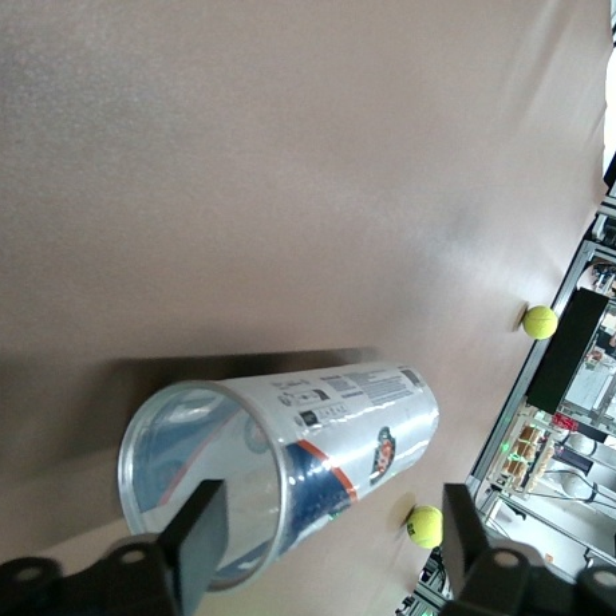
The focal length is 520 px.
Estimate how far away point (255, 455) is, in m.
0.230
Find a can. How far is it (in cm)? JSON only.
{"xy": [301, 442], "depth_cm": 19.2}
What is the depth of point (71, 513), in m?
0.189
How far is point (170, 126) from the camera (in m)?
0.158
